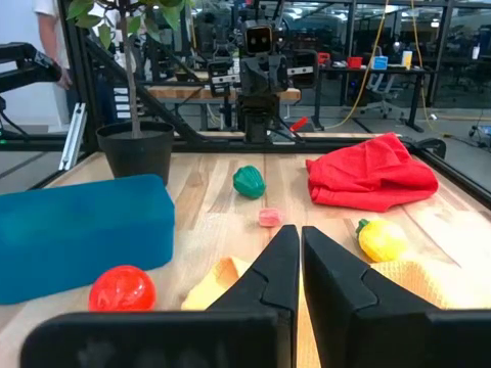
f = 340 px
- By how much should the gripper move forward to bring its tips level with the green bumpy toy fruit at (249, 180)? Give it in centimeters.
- 39.3 cm
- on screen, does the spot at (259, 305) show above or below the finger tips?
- Below
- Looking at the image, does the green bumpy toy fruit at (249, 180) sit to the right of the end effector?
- No
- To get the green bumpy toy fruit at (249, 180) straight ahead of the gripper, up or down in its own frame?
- Down
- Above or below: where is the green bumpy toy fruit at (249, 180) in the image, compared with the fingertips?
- Above
